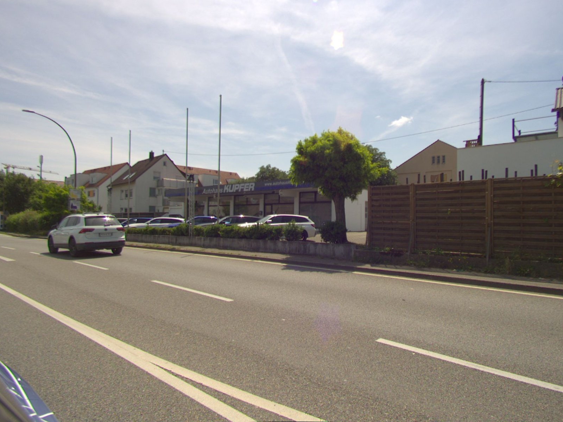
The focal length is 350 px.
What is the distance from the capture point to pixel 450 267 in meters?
8.41

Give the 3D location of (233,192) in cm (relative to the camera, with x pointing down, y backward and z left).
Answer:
(-160, -3055, 409)

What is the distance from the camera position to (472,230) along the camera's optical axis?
8.37 m

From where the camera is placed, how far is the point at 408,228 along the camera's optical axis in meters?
9.52

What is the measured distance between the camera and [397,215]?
31.8ft

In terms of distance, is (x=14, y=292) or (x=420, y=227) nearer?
(x=14, y=292)

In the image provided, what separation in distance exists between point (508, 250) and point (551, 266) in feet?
2.94

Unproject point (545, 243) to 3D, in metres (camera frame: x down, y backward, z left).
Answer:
(0.67, -7.33, -5.70)

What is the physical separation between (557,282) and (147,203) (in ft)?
182

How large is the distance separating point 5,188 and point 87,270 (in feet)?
197

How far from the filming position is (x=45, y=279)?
8953mm

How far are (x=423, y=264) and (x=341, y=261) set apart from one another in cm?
248

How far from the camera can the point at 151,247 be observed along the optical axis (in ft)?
57.0

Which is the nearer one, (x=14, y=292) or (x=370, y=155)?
(x=14, y=292)

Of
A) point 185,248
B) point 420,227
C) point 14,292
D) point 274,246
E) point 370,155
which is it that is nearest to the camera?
point 14,292

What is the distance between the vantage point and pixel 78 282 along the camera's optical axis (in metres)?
8.33

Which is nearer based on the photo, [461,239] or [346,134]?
[461,239]

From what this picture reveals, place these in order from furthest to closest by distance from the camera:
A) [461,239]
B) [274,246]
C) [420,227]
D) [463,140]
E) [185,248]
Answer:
[463,140] > [185,248] > [274,246] > [420,227] > [461,239]

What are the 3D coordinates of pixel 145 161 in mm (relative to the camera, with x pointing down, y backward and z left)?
(-8240, -61668, 23495)

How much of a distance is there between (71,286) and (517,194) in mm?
10228

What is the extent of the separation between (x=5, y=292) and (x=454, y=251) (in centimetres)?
1008

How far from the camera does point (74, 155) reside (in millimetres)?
29972

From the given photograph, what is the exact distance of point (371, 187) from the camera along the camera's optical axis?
1026 centimetres
